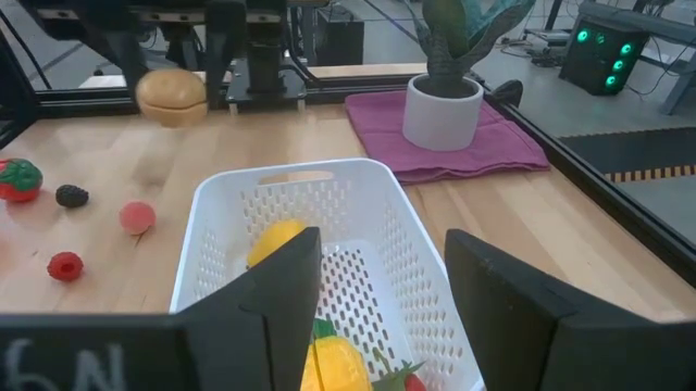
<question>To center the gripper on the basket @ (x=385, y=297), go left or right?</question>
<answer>right</answer>
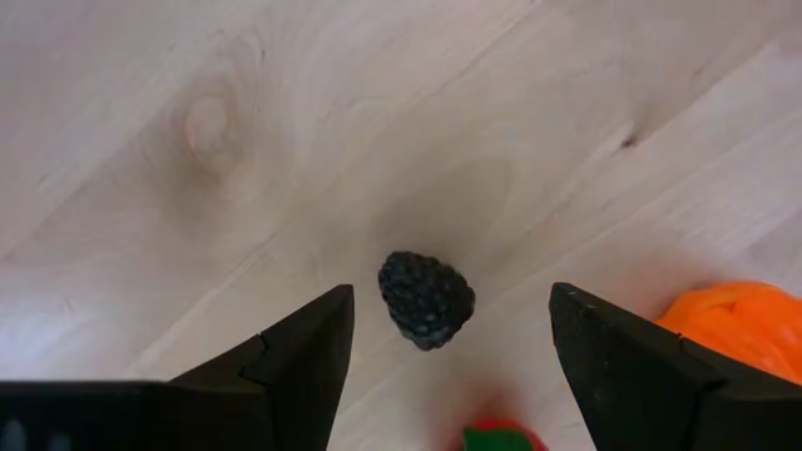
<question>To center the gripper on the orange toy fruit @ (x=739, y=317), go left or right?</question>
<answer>right</answer>
